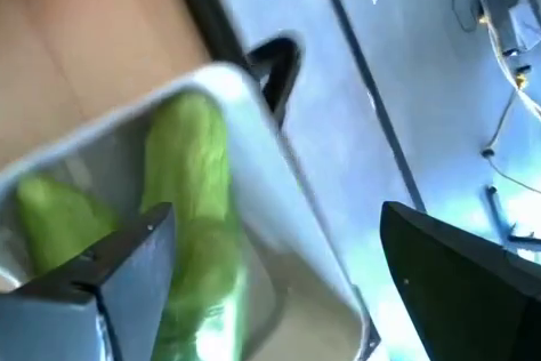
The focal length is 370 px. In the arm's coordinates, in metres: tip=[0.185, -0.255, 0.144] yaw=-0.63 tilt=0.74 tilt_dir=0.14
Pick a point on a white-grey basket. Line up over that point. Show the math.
White-grey basket: pixel (253, 104)
Spot straight below the gripper: (129, 215)
Offset right in the picture ≈ 0.039 m
Offset up in the picture ≈ 0.058 m
Picture right, in the arm's axes = (cos(yaw), sin(yaw)) = (cos(-0.63), sin(-0.63)) = (0.808, -0.589)
Picture up, in the arm's axes = (-sin(yaw), cos(yaw)) = (0.589, 0.808)
Move = offset right × picture right + offset up × picture up = 0.039 × (0.808, -0.589) + 0.058 × (0.589, 0.808) = (0.066, 0.024) m
New position = tip + move = (0.185, -0.255) + (0.066, 0.024) = (0.251, -0.231) m
Distance to move = √(0.066² + 0.024²) = 0.070 m
Lined up to begin with (within 0.02 m)? 0.070 ≥ 0.02, so no
